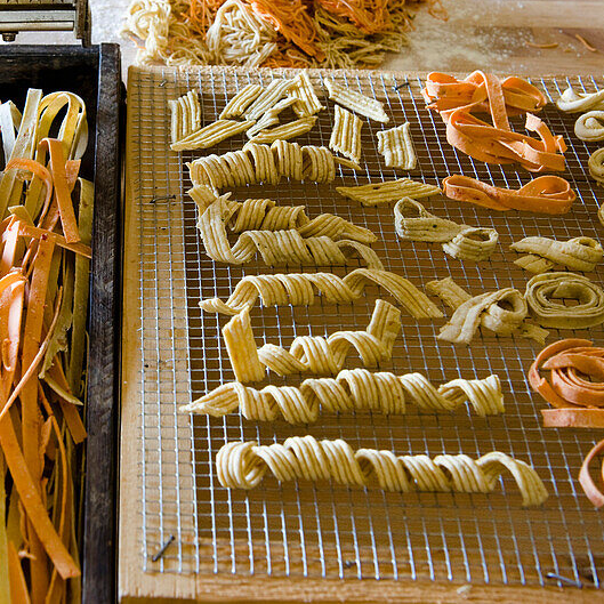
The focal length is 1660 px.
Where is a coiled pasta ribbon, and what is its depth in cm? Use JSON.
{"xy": [372, 468], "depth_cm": 81.0}
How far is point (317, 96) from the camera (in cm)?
102.9
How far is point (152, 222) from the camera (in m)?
0.936
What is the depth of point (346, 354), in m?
0.863
